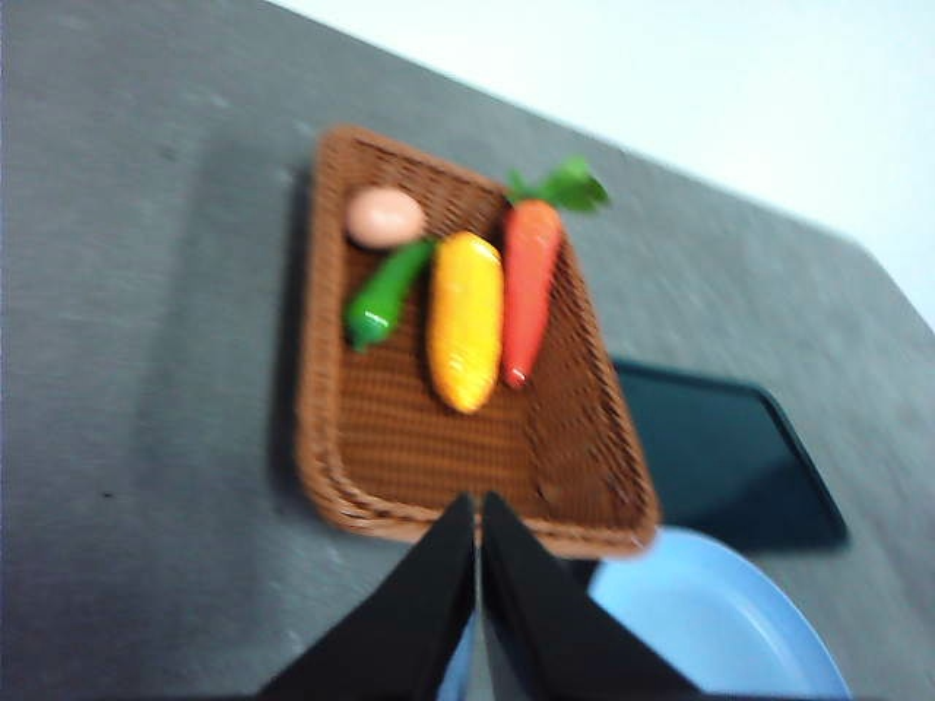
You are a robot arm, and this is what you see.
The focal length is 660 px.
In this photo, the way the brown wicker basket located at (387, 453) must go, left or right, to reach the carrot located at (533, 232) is right.
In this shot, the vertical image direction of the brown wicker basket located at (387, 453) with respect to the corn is down.
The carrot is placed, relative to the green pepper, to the right in this shot.
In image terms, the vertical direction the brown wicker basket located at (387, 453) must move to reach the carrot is up.
